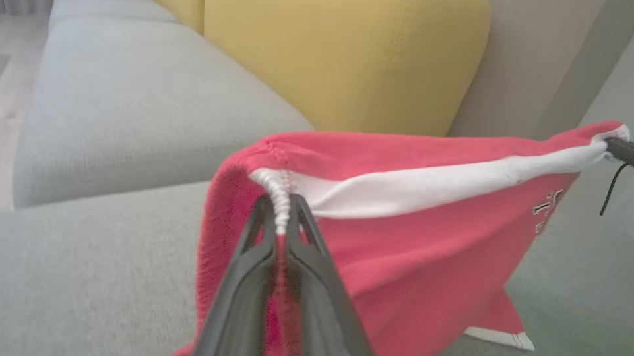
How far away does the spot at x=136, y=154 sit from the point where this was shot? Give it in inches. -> 19.2 in
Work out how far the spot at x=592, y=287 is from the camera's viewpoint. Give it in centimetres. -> 38.5 cm
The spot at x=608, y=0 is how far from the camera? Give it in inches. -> 23.9 in
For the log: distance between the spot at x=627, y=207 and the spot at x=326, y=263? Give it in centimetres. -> 102.3 cm
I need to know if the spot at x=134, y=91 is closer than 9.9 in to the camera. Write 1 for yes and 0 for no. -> 0
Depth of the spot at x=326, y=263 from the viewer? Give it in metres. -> 0.078 m
